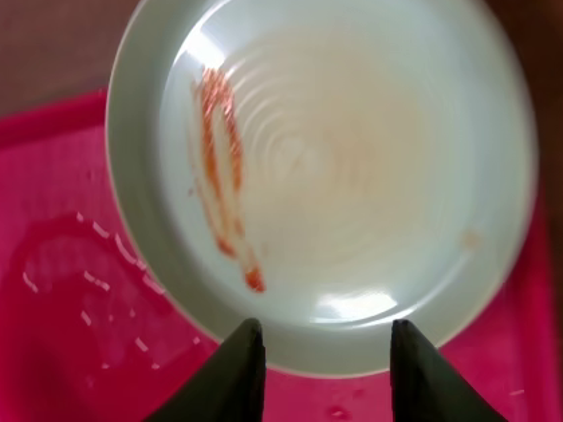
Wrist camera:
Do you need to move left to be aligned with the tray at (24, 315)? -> Yes
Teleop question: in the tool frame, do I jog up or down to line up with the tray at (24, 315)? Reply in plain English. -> In the gripper frame, the vertical direction toward the tray at (24, 315) is down.
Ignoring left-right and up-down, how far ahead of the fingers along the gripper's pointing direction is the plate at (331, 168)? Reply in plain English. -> The along-axis distance from the fingertips to the plate at (331, 168) works out to 10.7 centimetres.
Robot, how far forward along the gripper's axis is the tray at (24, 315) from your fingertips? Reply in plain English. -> The forward offset of the tray at (24, 315) from the gripper's fingertips along the tool axis is 15.8 centimetres.
